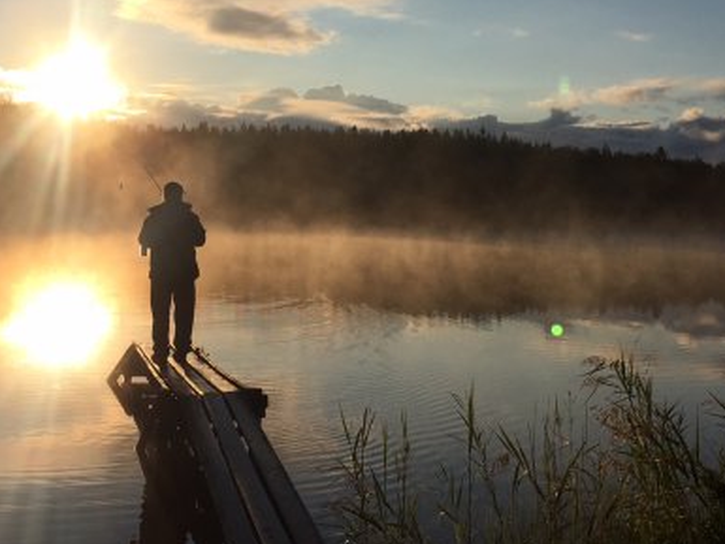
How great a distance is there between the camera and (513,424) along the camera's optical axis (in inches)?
523

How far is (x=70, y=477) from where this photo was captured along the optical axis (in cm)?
1071

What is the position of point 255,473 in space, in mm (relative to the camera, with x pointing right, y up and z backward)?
(-864, -1612, -8803)

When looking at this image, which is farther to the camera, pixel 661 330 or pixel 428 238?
pixel 428 238

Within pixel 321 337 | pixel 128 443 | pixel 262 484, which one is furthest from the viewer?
pixel 321 337

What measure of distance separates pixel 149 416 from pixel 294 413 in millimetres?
1846

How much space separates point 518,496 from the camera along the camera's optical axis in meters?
10.0

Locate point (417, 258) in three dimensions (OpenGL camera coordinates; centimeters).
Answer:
(240, 59, -4824)

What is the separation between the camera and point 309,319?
2355cm

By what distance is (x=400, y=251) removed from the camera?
54.6 metres

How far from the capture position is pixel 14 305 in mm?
24268

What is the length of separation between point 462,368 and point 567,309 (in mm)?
10570

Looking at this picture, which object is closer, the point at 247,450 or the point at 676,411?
the point at 247,450

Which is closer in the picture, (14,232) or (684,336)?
(684,336)

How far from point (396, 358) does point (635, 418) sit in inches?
463

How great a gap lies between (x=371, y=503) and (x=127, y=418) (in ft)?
17.4

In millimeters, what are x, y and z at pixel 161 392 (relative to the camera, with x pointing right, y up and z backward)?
(-2212, -1320, -11948)

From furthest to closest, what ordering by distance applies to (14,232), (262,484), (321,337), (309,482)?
(14,232), (321,337), (309,482), (262,484)

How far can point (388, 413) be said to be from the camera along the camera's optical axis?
45.0ft

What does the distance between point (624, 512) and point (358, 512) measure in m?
1.66

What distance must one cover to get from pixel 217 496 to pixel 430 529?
5.79 ft

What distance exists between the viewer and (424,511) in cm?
951

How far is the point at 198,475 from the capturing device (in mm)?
11318
